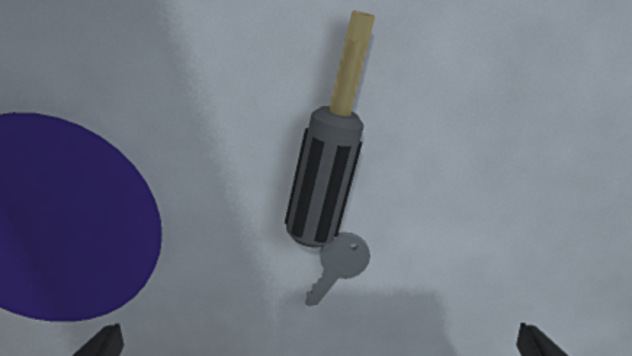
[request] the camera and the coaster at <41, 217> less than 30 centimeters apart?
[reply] Yes.
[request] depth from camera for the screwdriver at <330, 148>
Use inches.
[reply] 7.9 inches.
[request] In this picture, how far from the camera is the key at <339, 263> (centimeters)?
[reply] 24.2 centimeters.
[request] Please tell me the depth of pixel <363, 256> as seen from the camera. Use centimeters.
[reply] 24.1 centimeters.
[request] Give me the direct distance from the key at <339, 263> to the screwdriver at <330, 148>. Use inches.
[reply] 2.6 inches.
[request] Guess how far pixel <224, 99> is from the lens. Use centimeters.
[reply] 21.6 centimeters.
